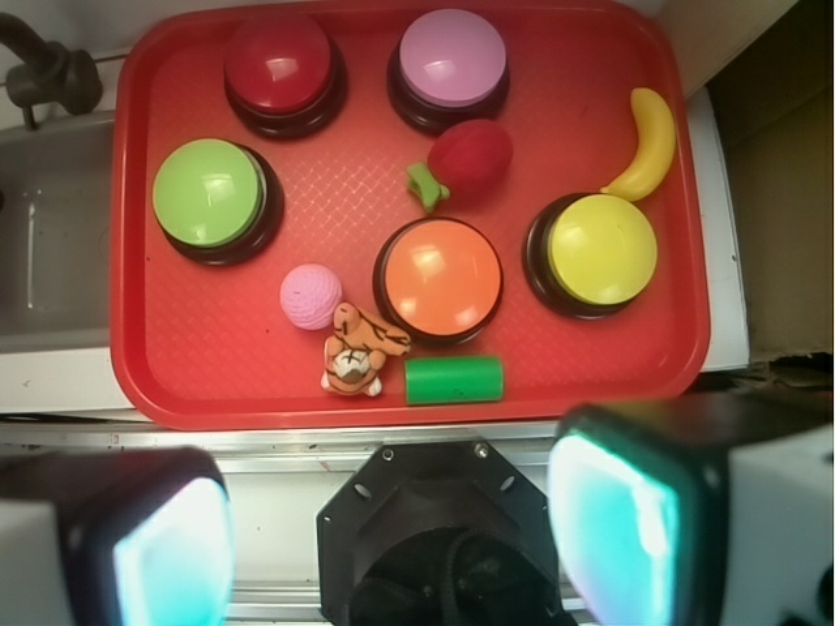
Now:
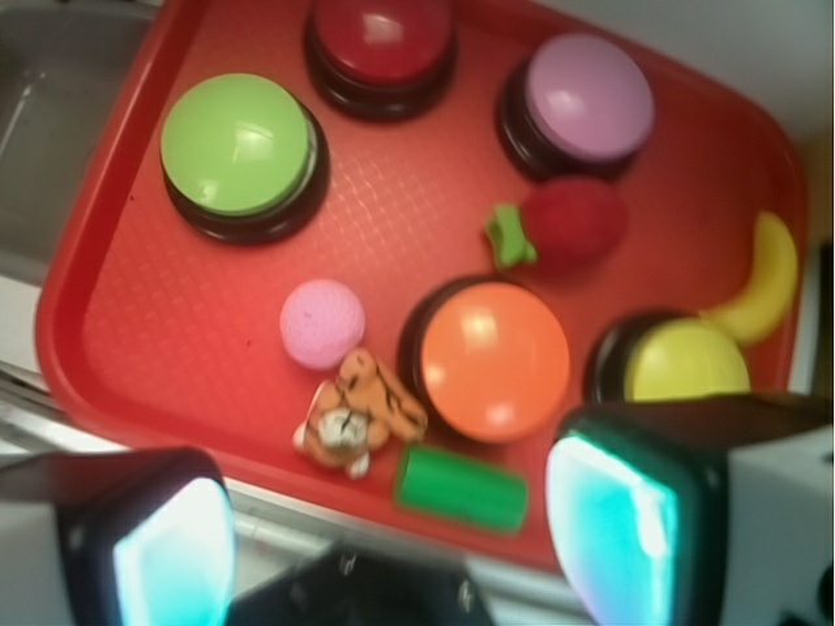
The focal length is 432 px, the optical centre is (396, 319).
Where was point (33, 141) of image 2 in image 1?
[57, 244]
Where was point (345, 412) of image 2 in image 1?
[348, 352]
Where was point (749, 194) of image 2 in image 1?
[619, 78]
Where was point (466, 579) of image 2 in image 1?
[478, 442]
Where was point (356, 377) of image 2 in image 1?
[345, 323]
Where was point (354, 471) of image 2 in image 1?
[371, 390]
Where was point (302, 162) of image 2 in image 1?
[257, 188]
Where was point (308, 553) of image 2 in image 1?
[361, 460]
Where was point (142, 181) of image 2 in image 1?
[151, 244]
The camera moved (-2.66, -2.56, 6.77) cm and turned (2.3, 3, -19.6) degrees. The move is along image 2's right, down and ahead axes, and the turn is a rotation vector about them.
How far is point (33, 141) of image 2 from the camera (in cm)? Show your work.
In image 1: (57, 244)
Lens distortion: too large to triangulate
Depth ≈ 23.9 cm
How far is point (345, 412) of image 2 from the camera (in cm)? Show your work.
In image 1: (348, 352)
Lens distortion: small
Without the rotation = (348, 352) rotated by (-2.3, -3, 19.6) degrees = (314, 347)
Disparity in y = 347 - 412 = -65 px
Pixels from centre = 347 - 319 = 28 px
Depth = (focal length * move down - pixels from centre * move ahead) / disparity = (432 * (-2.56) - 28 * 6.77) / (-65) = (-1105.92 - 189.56) / (-65) = -1295.48 / (-65) = 19.9 cm
